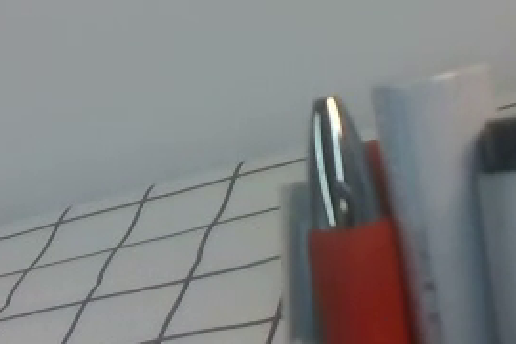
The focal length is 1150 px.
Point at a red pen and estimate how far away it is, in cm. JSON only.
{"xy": [352, 245], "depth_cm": 14.2}
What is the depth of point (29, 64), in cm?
58.3
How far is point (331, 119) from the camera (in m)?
0.148
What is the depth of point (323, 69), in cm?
54.1
